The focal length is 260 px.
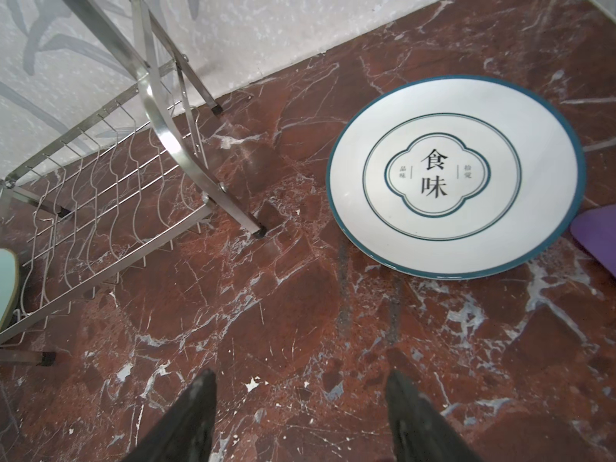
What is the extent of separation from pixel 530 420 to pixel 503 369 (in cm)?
2.9

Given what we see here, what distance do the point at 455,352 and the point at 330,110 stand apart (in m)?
0.28

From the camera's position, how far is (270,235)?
0.29m

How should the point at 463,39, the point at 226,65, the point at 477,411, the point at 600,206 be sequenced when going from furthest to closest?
the point at 226,65
the point at 463,39
the point at 600,206
the point at 477,411

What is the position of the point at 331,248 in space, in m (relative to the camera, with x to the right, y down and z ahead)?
(0.023, 0.017, 0.264)

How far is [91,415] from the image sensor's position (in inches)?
10.56

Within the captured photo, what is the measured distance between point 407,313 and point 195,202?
28.7 cm

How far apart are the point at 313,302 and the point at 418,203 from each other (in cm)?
13.3

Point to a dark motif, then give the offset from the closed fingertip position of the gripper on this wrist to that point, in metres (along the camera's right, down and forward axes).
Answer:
(434,186), offset (0.124, -0.090, 0.158)

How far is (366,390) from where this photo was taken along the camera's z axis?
0.684 ft

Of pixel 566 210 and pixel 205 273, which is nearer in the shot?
pixel 566 210

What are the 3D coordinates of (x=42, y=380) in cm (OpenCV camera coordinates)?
(-33.1, 17.4, 30.7)

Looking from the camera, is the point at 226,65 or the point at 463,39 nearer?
the point at 463,39

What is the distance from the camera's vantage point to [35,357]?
0.980 ft

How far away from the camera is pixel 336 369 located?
0.723ft

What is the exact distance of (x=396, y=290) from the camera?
0.23 metres

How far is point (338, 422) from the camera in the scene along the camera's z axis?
0.20 m

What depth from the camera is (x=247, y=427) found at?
0.728 ft
